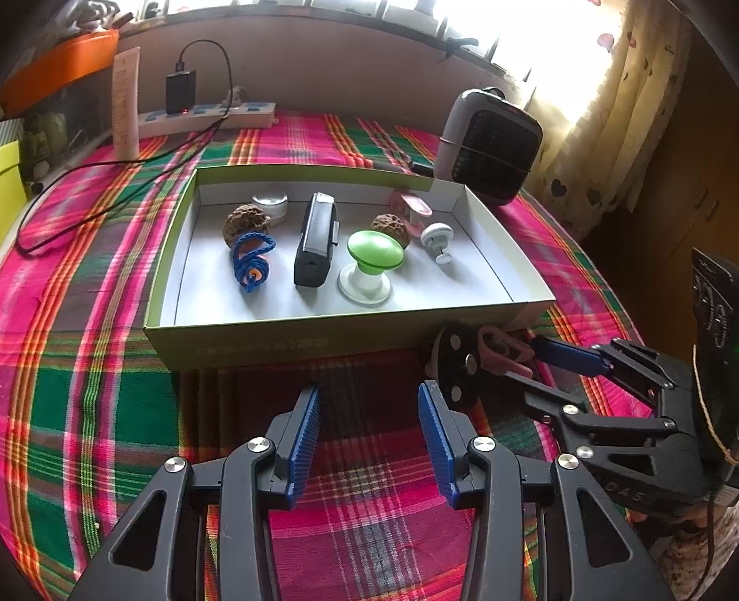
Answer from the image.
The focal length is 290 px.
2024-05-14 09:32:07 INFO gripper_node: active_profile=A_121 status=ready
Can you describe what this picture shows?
A robot gripper with blue pads faces a shallow open box of small objects, including a green-topped knob, walnut-like balls and a blue cord, on a bright plaid tablecloth, with another gripper at the right.
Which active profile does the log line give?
The active profile is A_121.
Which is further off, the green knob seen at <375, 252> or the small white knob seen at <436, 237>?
The small white knob
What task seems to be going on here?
Grippers seem to be picking up small items or putting them in an open box.
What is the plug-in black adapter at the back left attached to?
A white power strip
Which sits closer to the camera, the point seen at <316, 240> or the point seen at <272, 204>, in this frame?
The point seen at <316, 240>
